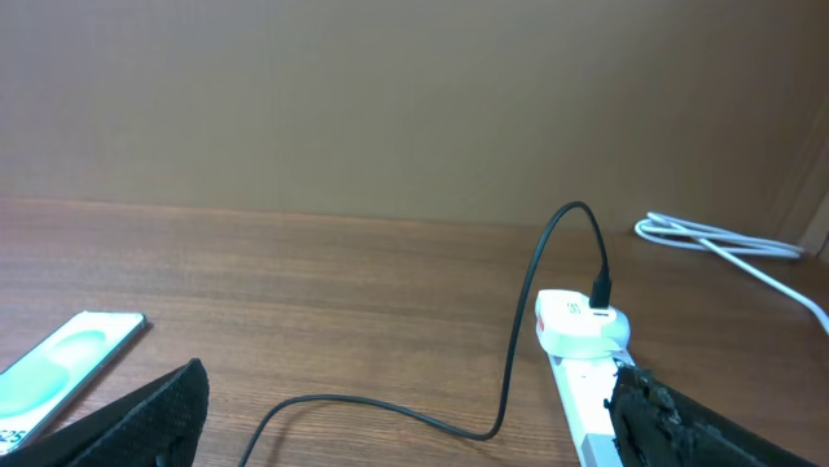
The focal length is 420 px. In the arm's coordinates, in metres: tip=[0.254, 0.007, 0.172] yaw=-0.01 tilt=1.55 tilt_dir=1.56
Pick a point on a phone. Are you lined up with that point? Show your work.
Phone: at (49, 375)
Spot straight below the gripper: below the image
Offset right in the image: about -0.274 m
Offset up in the image: about 0.173 m
Image right, in the arm's axes = (cos(yaw), sin(yaw)) = (cos(-0.01), sin(-0.01)) = (1.000, -0.010)
Image up, in the arm's axes = (-sin(yaw), cos(yaw)) = (0.010, 1.000)
Move = offset right * image right + offset up * image up = -0.274 * (1.000, -0.010) + 0.173 * (0.010, 1.000) = (-0.272, 0.176) m
Goal = tip + move = (0.254, 0.007) + (-0.272, 0.176) = (-0.018, 0.183) m
Length of the move = sqrt((-0.272)^2 + 0.176^2) = 0.324 m
Lined up (within 0.02 m)? 0.324 >= 0.02, so no
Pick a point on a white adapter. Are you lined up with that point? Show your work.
White adapter: at (583, 331)
Spot straight below the gripper: below the image
Offset right in the image: about 0.143 m
Offset up in the image: about 0.196 m
Image right, in the arm's axes = (cos(yaw), sin(yaw)) = (cos(-0.01), sin(-0.01)) = (1.000, -0.010)
Image up, in the arm's axes = (-sin(yaw), cos(yaw)) = (0.010, 1.000)
Move = offset right * image right + offset up * image up = 0.143 * (1.000, -0.010) + 0.196 * (0.010, 1.000) = (0.145, 0.195) m
Goal = tip + move = (0.254, 0.007) + (0.145, 0.195) = (0.399, 0.202) m
Length of the move = sqrt(0.145^2 + 0.195^2) = 0.243 m
Lined up (within 0.02 m)? 0.243 >= 0.02, so no
